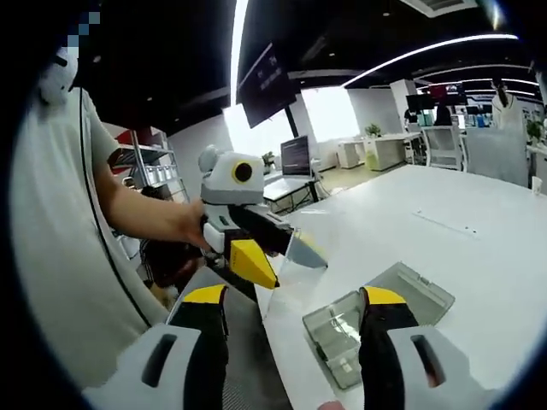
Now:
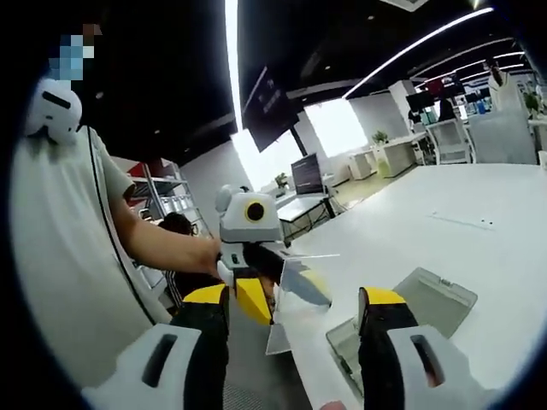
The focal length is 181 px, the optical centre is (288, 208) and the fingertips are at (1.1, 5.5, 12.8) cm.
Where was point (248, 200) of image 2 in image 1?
[236, 160]
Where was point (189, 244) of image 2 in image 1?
[168, 210]
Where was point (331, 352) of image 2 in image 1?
[306, 337]
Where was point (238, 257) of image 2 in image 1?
[226, 219]
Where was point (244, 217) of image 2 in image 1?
[231, 177]
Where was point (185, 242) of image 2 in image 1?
[165, 207]
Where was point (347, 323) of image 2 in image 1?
[323, 309]
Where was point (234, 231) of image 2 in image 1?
[219, 193]
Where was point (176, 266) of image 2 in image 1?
[154, 234]
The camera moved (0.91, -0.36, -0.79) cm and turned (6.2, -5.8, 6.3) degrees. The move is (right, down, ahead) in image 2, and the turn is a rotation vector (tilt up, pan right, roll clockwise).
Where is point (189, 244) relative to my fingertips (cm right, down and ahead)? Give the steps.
Match in image 1: (168, 210)
Lens distortion: too large to triangulate
Depth: about 27.9 cm
Right of the camera: about -17.5 cm
Down from the camera: about 6.4 cm
Offset = (right, down, depth) - fingertips = (-17.5, 6.4, 27.9) - (1.1, 5.5, 12.8) = (-18.6, 0.9, 15.1) cm
Is that point where the fingertips would close? no
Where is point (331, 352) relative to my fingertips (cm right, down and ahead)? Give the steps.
Match in image 1: (306, 337)
Lens distortion: too large to triangulate
Depth: about 25.1 cm
Right of the camera: about 8.0 cm
Down from the camera: about 27.0 cm
Offset = (right, down, depth) - fingertips = (8.0, 27.0, 25.1) - (1.1, 5.5, 12.8) = (6.9, 21.5, 12.3) cm
Is that point where the fingertips would close? no
